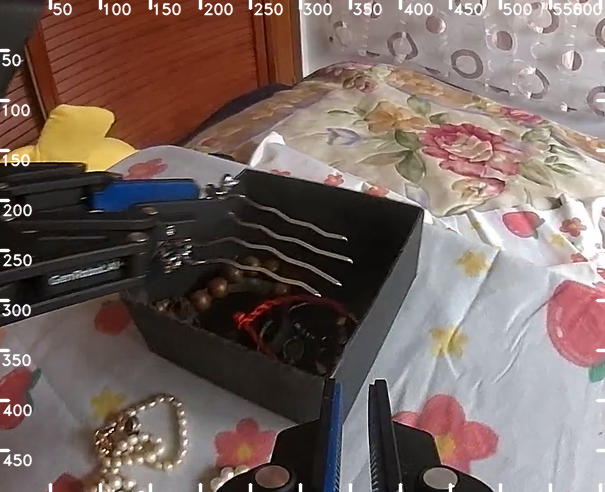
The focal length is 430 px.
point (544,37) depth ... 1482 mm
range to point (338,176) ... 759 mm
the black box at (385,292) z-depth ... 206 mm
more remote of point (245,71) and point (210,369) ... Point (245,71)
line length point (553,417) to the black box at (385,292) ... 117 mm
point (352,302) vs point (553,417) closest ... Point (553,417)
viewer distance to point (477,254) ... 288 mm
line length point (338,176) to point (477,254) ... 492 mm
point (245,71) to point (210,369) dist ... 1197 mm
